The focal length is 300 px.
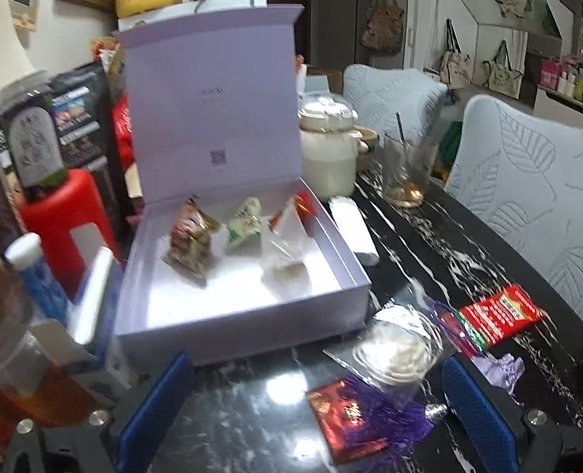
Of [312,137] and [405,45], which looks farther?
[405,45]

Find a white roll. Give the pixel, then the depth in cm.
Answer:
(356, 228), 37.6 cm

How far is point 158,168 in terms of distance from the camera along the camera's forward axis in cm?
36.4

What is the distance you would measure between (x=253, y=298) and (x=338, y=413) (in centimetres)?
15.1

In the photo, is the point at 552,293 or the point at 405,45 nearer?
the point at 552,293

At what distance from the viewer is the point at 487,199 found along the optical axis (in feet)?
1.508

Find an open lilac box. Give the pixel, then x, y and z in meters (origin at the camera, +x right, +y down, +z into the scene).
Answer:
[238,297], at (-0.056, 0.064, 0.312)

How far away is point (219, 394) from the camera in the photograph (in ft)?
0.733

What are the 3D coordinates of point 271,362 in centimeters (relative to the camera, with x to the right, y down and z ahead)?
(-1.9, 11.0, 25.0)

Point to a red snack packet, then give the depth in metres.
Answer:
(499, 314), 0.258 metres

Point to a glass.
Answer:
[408,174]

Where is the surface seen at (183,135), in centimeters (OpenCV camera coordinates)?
(-13.9, -13.2, 35.7)

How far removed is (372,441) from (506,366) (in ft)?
0.424

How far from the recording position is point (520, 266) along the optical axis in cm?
33.7

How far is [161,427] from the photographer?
0.247ft

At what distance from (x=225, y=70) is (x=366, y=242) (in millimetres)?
283

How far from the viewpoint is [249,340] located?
0.244 meters

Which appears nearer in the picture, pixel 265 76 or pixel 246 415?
pixel 246 415

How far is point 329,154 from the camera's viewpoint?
410mm

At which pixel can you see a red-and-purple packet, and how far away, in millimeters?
[349,418], 192 millimeters

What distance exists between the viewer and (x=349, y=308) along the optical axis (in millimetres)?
255

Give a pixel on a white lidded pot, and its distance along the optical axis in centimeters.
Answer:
(329,155), 41.1 centimeters

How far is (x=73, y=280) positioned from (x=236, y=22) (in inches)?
13.69
